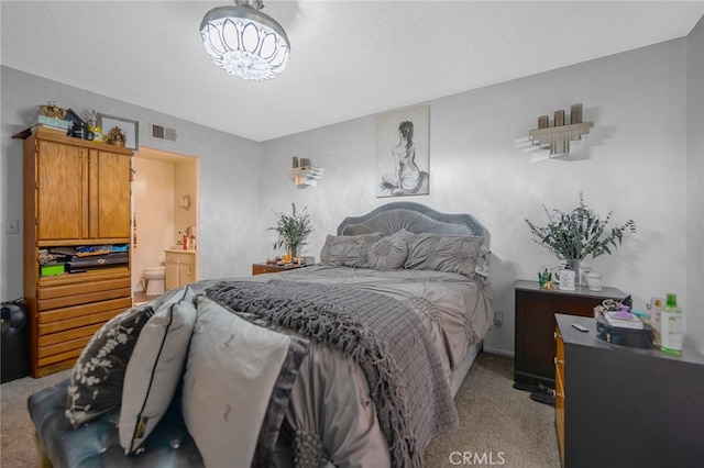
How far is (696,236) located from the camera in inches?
79.9

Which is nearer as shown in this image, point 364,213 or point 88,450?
point 88,450

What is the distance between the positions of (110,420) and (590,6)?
10.7 ft

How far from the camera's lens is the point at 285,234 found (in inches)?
173

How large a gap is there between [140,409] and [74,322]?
2.49m

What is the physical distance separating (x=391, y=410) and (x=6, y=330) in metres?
3.14

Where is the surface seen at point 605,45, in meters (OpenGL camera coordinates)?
(1.95, 1.45, -2.34)

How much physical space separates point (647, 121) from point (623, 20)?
0.79 meters

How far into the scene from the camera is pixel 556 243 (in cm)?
247

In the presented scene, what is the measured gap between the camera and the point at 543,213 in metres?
2.74

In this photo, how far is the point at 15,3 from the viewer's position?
6.33 feet

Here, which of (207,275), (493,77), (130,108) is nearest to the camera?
(493,77)

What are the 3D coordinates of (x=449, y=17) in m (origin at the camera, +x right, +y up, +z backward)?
(0.65, 1.45, -2.03)

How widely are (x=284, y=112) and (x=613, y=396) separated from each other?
3746 mm

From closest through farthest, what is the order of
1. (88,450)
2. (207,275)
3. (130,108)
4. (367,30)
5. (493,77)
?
(88,450) < (367,30) < (493,77) < (130,108) < (207,275)

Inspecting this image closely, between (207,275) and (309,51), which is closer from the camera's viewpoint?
(309,51)

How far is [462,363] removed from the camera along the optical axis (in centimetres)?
209

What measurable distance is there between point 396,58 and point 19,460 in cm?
345

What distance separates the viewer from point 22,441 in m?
1.68

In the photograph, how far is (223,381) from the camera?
0.90 meters

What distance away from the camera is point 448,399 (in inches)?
52.7

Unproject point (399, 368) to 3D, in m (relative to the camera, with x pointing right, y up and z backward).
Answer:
(0.18, -0.50, -1.13)
